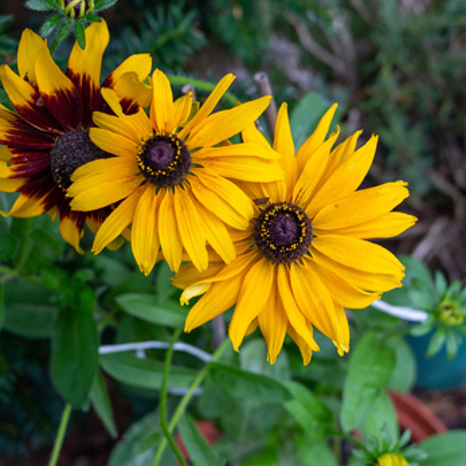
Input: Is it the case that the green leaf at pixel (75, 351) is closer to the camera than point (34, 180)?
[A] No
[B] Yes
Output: [A]
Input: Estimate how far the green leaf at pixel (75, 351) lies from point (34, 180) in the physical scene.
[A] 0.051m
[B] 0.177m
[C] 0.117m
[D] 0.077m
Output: [C]
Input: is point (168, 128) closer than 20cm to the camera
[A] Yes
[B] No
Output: [B]
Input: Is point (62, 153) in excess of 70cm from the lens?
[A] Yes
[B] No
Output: [B]
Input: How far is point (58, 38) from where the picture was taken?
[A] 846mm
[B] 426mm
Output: [B]
